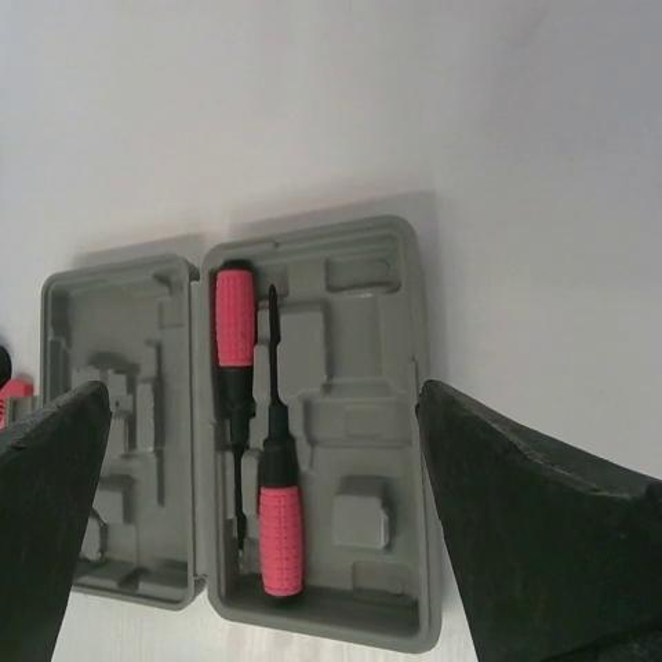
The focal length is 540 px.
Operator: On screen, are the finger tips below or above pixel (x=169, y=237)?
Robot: below
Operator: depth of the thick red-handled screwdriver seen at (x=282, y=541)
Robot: 27.1 cm
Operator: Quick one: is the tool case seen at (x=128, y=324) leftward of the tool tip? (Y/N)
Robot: Y
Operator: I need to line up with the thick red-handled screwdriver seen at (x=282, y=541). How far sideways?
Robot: right: 0.8 cm
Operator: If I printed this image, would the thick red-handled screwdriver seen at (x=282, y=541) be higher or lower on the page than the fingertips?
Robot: lower
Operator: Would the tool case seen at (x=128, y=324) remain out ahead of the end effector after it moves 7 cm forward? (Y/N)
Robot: Y
